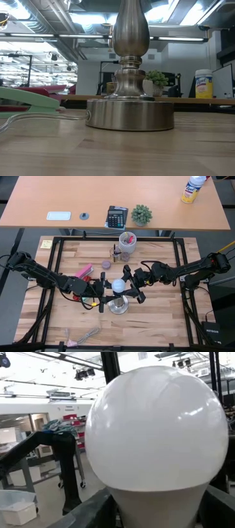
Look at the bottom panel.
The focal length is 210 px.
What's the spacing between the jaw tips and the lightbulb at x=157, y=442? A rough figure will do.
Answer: about 2 inches
